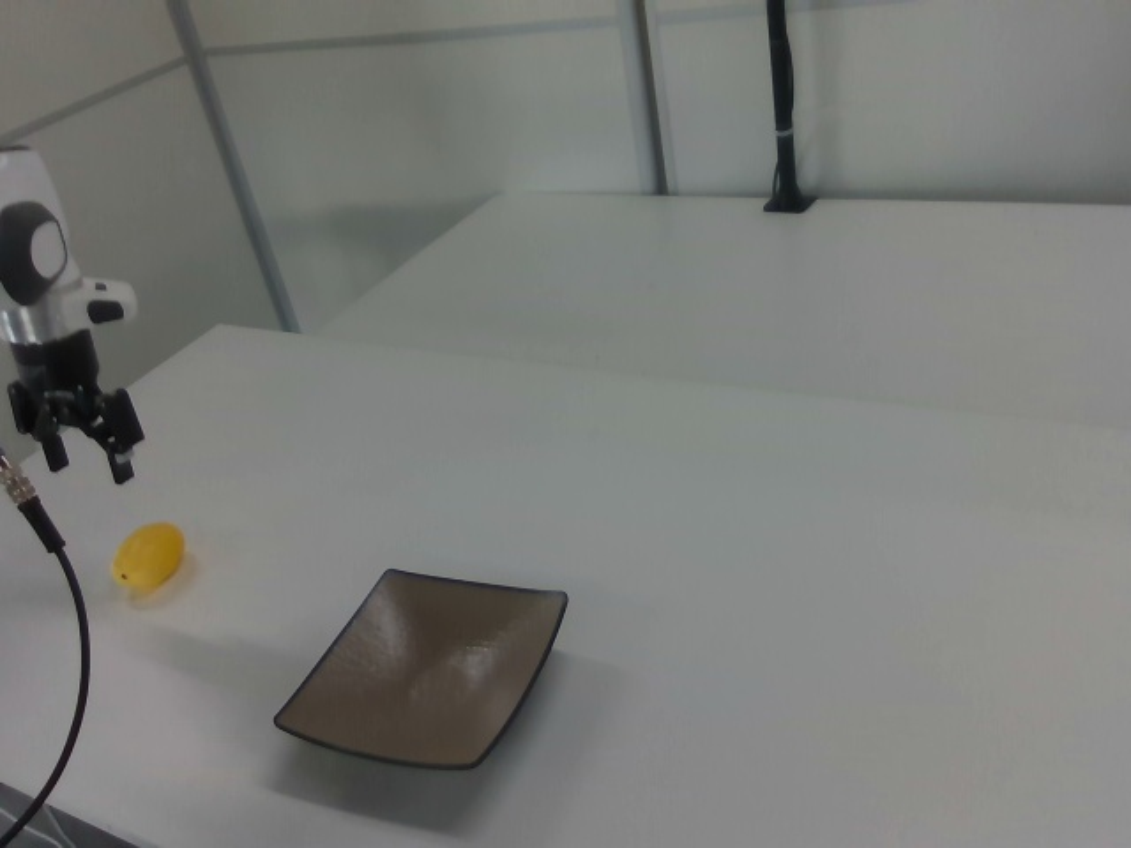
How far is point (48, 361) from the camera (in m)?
1.056
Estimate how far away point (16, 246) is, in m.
0.924
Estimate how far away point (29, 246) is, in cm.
93.2
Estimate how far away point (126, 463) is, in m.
1.123
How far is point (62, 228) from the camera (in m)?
1.033
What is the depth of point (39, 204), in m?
0.995
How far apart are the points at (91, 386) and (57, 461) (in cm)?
12.8
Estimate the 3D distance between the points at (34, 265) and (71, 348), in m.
0.143
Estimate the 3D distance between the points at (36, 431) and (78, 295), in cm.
18.7
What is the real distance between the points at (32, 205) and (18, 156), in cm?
5.0
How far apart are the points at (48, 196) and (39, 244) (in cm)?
8.6
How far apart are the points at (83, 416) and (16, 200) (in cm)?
23.9
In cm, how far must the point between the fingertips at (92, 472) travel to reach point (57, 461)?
4.5
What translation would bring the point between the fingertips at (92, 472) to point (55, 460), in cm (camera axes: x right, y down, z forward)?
-4.3, -1.3, 0.7
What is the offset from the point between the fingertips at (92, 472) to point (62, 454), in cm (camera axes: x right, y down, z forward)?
-3.9, -1.9, 1.5
